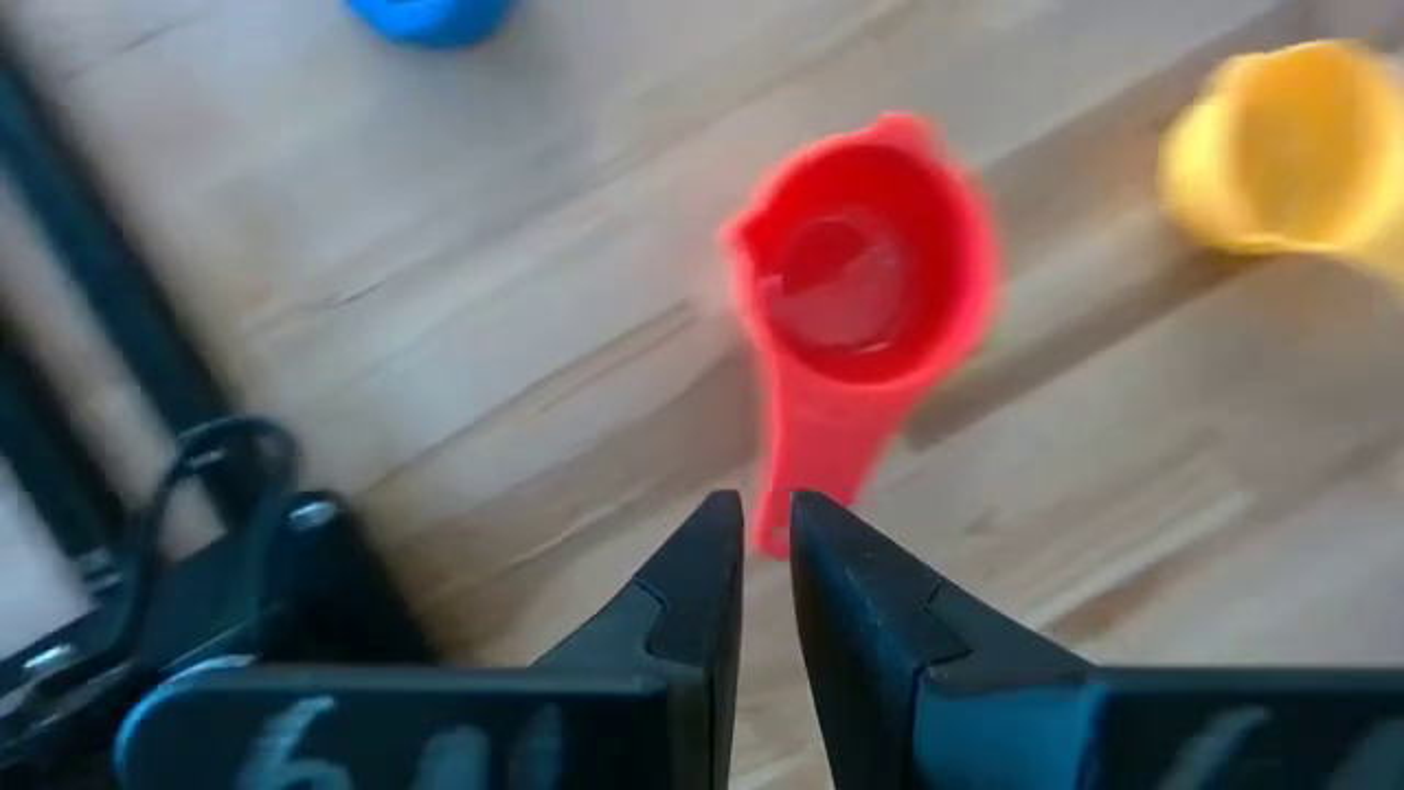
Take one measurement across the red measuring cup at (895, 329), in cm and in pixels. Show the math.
Physical size ≈ 7.6 cm
Edge pixels: (755, 344), (987, 320)
Apparent size = √((987 − 755)² + (344 − 320)²) = 233 px
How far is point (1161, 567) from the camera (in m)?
0.29
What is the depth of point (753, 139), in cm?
27.7
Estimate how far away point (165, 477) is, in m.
0.25
